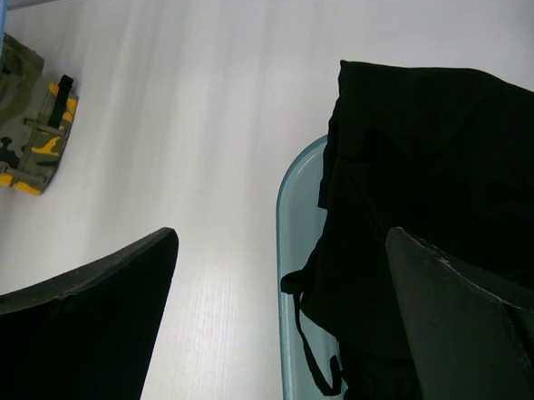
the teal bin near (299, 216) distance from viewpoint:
358 mm
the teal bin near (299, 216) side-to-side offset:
right 14 mm
